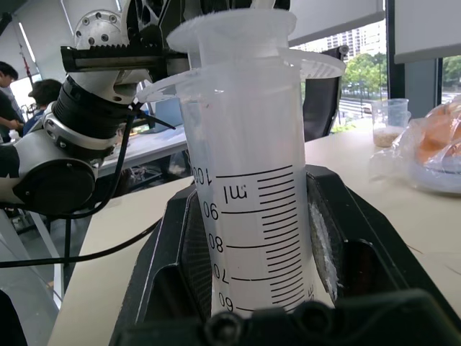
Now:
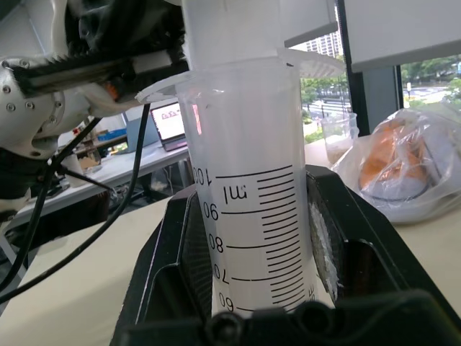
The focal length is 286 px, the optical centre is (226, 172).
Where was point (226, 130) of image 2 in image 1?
moved
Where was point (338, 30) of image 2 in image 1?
[383, 20]
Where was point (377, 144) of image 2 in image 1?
[431, 126]
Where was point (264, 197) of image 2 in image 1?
moved
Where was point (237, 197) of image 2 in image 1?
moved
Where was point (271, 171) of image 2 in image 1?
moved
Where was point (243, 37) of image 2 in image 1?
moved
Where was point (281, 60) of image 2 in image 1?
moved
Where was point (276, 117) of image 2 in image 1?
moved
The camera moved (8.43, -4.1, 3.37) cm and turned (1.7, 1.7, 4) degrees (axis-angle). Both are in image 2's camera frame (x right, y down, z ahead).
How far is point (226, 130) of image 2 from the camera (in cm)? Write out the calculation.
In image 1: it moved, so can't triangulate
Estimated depth ≈ 7.3 cm
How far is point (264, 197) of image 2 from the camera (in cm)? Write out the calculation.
In image 1: it moved, so can't triangulate
Estimated depth ≈ 7.5 cm
